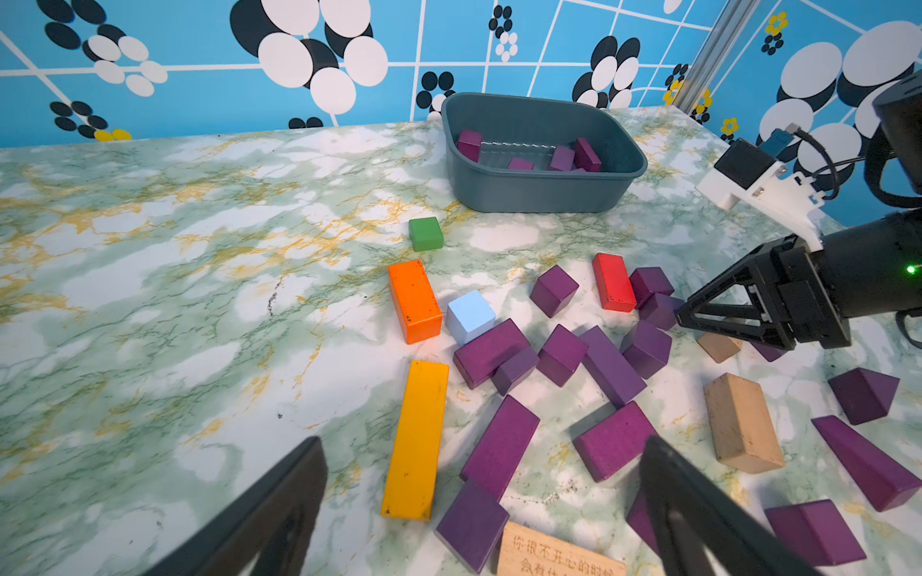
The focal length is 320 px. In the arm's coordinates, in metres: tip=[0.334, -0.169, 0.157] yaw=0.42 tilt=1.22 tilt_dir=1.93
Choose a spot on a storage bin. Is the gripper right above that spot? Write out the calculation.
Storage bin: pixel (539, 193)
Going straight down, the gripper lands at: (441, 517)
Gap right in the image ≈ 0.086 m
Gap up in the image ≈ 0.277 m
Image right, in the arm's axes = (cos(yaw), sin(yaw)) = (cos(0.42), sin(0.42)) = (0.913, 0.408)
Image up, in the arm's axes = (-sin(yaw), cos(yaw)) = (-0.408, 0.913)
Move = gap right · image right + gap up · image up = 0.086 · (0.913, 0.408) + 0.277 · (-0.408, 0.913) = (-0.034, 0.288) m
New position = tip + move = (0.334, -0.169) + (-0.034, 0.288) = (0.300, 0.119) m
Distance to move = √((-0.034)² + 0.288²) = 0.290 m
Lined up (within 0.02 m)? 0.290 ≥ 0.02, so no
